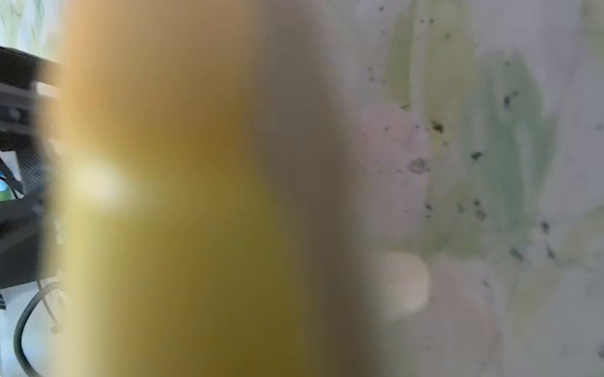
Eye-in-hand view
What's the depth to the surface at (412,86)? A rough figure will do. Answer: Around 13 cm
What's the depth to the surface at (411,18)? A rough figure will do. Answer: Around 12 cm
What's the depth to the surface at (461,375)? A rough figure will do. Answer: Around 13 cm
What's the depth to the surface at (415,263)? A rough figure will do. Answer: Around 13 cm
